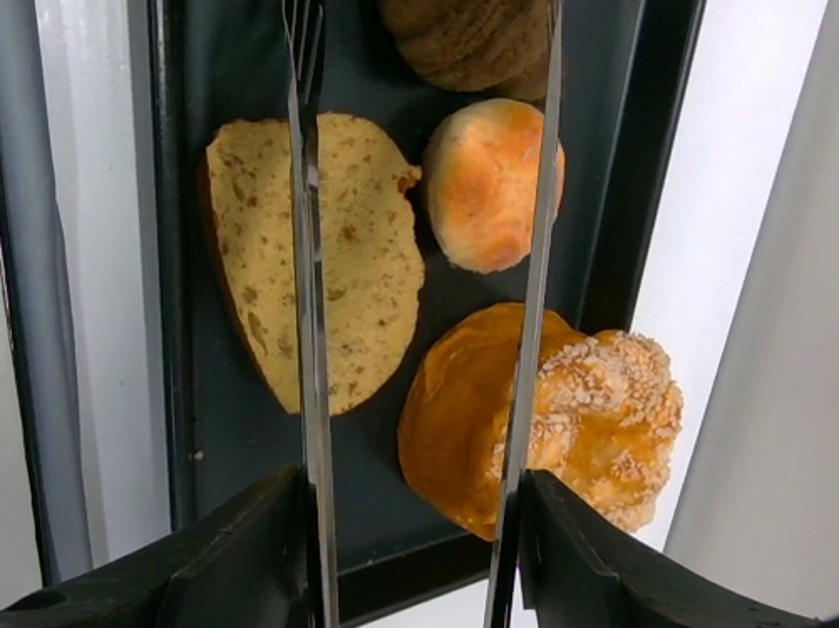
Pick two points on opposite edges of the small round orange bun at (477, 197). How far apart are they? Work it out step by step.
Real size ≈ 6.4 cm
Opposite edges: (470, 269), (487, 101)
Size in the image = √((487 − 470)² + (269 − 101)²) = 169 px
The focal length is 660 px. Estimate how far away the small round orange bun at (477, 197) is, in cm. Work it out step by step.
Depth = focal length × real size / size in the image = 660 × 6.4 / 169 = 25.0 cm
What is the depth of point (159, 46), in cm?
18.5
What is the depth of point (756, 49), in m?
0.360
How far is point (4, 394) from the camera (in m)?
0.198
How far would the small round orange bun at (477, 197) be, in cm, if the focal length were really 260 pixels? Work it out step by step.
Depth = focal length × real size / size in the image = 260 × 6.4 / 169 = 9.8 cm
